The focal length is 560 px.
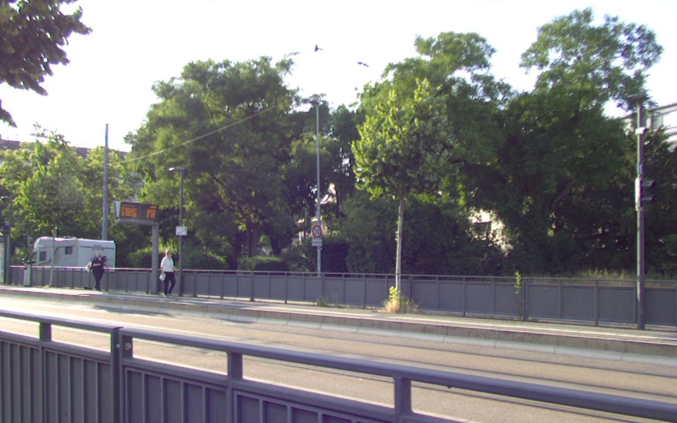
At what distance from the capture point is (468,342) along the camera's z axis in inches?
425

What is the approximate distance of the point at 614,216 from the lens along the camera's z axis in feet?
83.1

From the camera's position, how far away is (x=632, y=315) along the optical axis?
11966mm

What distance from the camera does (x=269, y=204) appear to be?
102 ft

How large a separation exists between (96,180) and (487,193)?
3242cm

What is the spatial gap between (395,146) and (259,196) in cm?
1720

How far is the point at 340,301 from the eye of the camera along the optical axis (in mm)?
15969

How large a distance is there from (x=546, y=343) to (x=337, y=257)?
18359 mm

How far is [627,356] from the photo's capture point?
30.6 feet

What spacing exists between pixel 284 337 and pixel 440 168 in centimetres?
547

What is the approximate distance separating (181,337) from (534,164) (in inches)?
638

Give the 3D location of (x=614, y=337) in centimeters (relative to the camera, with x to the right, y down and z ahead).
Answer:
(451, 204, 974)

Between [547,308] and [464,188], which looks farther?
[464,188]

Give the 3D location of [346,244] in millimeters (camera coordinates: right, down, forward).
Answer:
(369, 1632, 28278)

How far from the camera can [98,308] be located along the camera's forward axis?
1797cm

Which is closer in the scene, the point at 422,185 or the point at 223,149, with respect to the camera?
the point at 422,185

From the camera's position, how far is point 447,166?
45.9 ft

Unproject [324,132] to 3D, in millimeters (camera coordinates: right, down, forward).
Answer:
(-830, -4320, 32039)

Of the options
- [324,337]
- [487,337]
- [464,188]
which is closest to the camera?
[487,337]

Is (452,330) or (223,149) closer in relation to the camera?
(452,330)

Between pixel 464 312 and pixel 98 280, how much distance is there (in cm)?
1550

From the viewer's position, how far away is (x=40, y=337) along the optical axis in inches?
431

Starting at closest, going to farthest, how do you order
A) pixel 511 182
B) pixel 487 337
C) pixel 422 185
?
1. pixel 487 337
2. pixel 422 185
3. pixel 511 182
